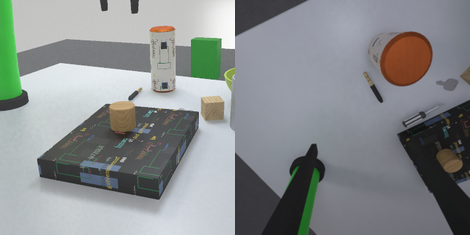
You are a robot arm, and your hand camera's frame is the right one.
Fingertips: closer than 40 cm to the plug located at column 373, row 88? Yep
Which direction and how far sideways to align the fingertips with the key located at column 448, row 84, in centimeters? Right: 18.1 cm
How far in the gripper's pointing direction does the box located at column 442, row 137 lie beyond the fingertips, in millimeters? 142 mm
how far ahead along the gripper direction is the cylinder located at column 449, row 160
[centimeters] 10.9 cm
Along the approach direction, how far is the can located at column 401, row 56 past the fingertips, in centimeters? 3.6 cm
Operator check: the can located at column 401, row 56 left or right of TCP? Right
